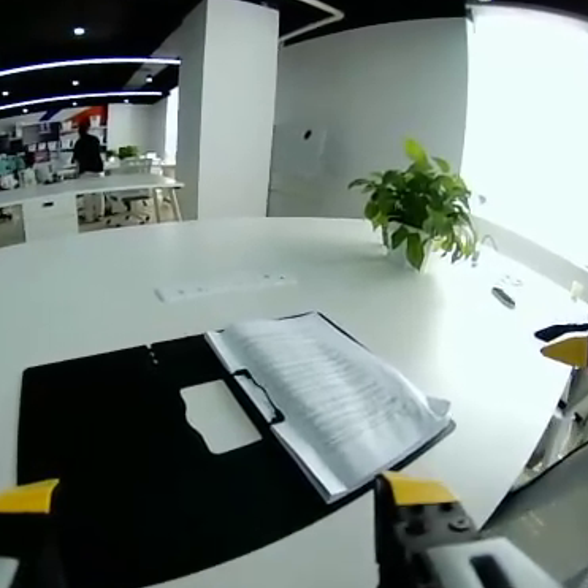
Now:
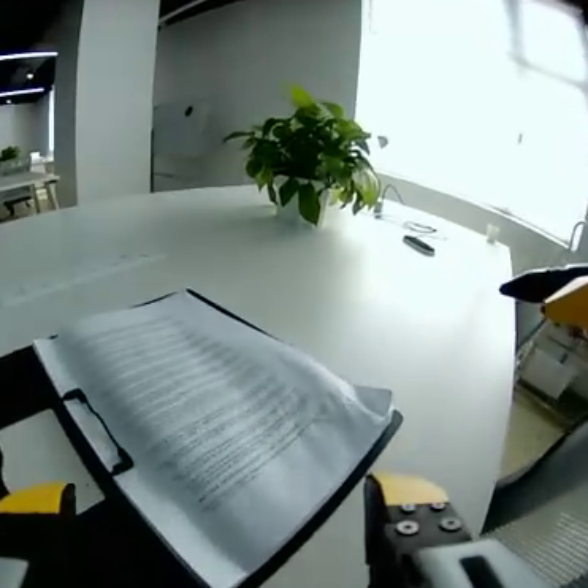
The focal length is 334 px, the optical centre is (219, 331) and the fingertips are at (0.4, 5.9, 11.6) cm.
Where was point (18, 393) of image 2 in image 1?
[193, 366]
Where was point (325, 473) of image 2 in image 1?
[400, 444]
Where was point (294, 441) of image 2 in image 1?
[384, 422]
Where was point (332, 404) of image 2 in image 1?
[410, 405]
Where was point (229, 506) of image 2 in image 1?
[342, 450]
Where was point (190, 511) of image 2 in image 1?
[319, 449]
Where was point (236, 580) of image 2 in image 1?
[341, 494]
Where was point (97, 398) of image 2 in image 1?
[260, 377]
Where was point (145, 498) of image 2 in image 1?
[291, 438]
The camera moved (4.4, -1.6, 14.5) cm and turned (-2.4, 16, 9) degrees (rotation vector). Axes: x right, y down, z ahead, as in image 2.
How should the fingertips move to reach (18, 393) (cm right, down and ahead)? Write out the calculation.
Match in image 1: (193, 366)
Lens distortion: too large to triangulate
Depth ~ 26.7 cm
Right of the camera ~ -18.8 cm
Down from the camera ~ 5.9 cm
Offset = (right, down, depth) - fingertips = (-18.8, 5.9, 26.7) - (0.4, 5.9, 11.6) = (-19.2, 0.0, 15.1) cm
Between the fingers? no
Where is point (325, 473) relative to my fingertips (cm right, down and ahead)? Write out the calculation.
Match in image 1: (400, 444)
Lens distortion: large, but it mostly cancels out here
Without the rotation = (400, 444) rotated by (2.4, -16, -9) degrees = (304, 398)
Shift in y = 398 - 473 = -75 px
Pixels from centre = 398 - 331 = 67 px
Depth = (focal length * move down - pixels from centre * move ahead) / shift = (334 * (-1.6) - 67 * 14.5) / (-75) = (-534.4 - 971.5) / (-75) = -1505.9 / (-75) = 20.1 cm
Right of the camera ~ 7.1 cm
Down from the camera ~ 9.5 cm
Offset = (right, down, depth) - fingertips = (7.1, 9.5, 20.1) - (0.4, 5.9, 11.6) = (6.7, 3.6, 8.5) cm
Between the fingers? no
